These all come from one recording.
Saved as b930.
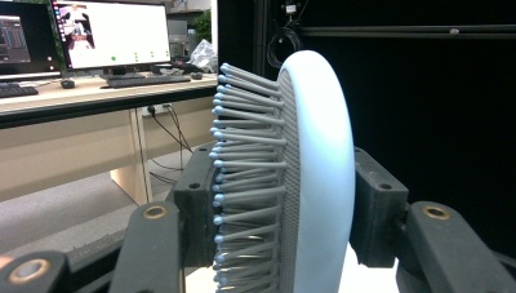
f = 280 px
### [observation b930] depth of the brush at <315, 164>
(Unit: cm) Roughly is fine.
7

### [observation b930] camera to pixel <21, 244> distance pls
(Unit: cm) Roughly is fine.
140

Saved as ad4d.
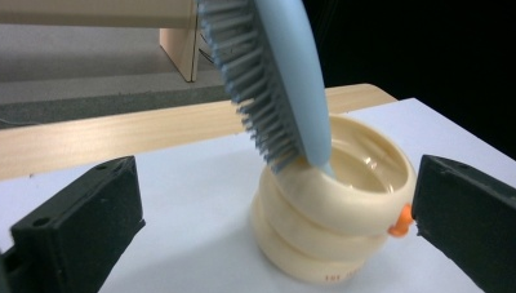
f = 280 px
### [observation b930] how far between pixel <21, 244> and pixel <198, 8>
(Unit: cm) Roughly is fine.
450

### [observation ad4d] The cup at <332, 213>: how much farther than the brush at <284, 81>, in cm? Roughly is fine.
4

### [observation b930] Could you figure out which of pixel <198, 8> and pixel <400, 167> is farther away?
pixel <198, 8>

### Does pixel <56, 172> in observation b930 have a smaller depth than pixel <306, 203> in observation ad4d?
No.

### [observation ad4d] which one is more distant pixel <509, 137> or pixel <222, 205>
pixel <509, 137>

